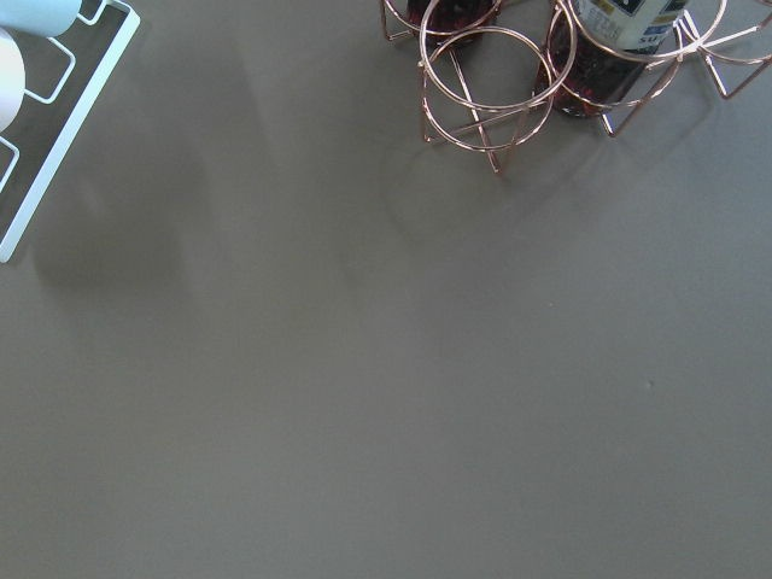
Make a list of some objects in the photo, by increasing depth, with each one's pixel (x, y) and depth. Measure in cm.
dark glass bottle: [633, 27], 29.9 cm
white cup: [12, 70], 36.1 cm
copper wire bottle rack: [493, 130], 43.2 cm
white metal rack: [42, 179], 45.0 cm

